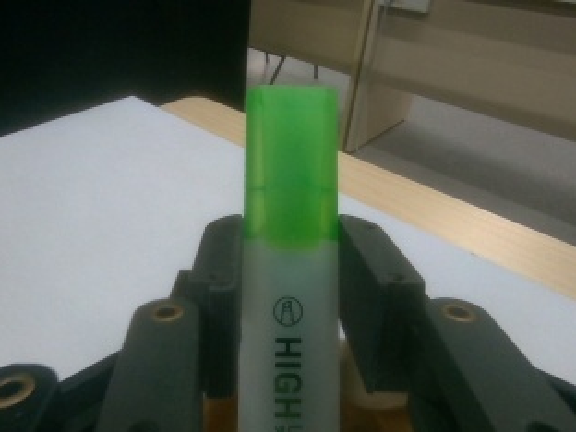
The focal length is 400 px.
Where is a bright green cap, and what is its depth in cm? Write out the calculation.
Location: (290, 216)
Edge pixels: (290, 87), (290, 248)
Apparent size = 248 − 87 = 161 px
True size ≈ 3.8 cm
Depth = focal length × true size / apparent size = 400 × 3.8 / 161 = 9.4 cm
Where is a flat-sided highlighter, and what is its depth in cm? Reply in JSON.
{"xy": [288, 364], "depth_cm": 8.0}
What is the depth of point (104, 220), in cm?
28.9
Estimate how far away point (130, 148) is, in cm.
37.0
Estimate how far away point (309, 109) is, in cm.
9.5
